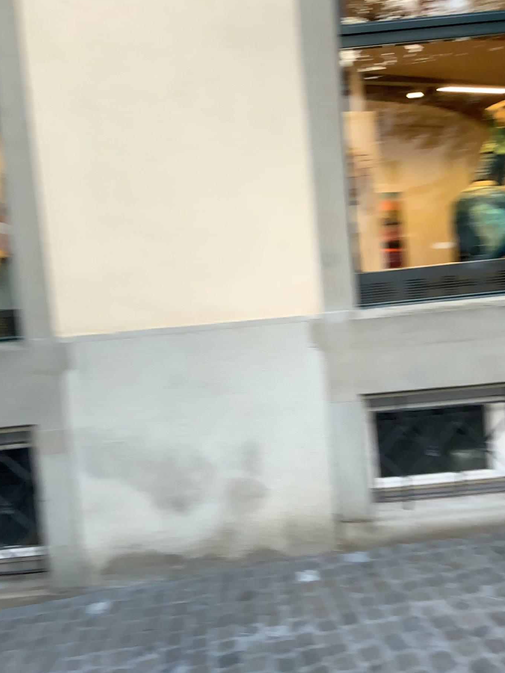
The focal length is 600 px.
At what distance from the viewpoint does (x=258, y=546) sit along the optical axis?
2.97 metres

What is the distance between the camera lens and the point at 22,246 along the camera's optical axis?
3224 mm

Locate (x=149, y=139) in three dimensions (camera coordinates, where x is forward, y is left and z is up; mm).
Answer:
(2836, 492, 937)

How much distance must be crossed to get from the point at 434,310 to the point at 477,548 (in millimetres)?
1127

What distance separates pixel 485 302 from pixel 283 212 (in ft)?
3.46

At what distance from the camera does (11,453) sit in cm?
321

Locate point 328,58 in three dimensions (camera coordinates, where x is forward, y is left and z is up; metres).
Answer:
(2.77, -0.35, 1.29)

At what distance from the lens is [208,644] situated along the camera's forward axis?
2387mm

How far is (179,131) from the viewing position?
9.28ft

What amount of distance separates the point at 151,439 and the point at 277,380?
69cm

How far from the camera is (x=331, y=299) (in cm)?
286

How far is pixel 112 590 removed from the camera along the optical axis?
2944mm

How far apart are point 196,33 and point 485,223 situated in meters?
1.80

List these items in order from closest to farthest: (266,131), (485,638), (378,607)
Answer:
(485,638)
(378,607)
(266,131)

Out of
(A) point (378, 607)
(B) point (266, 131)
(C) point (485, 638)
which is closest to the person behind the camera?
(C) point (485, 638)

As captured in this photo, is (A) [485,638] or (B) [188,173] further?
(B) [188,173]

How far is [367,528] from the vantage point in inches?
116

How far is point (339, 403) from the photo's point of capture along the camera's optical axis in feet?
9.50

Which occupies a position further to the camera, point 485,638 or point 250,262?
point 250,262

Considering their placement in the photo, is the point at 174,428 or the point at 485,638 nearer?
the point at 485,638

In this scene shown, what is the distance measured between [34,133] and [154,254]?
82 centimetres

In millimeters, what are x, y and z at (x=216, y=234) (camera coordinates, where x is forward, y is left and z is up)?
(2861, 173, 487)

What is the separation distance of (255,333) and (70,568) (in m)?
1.53
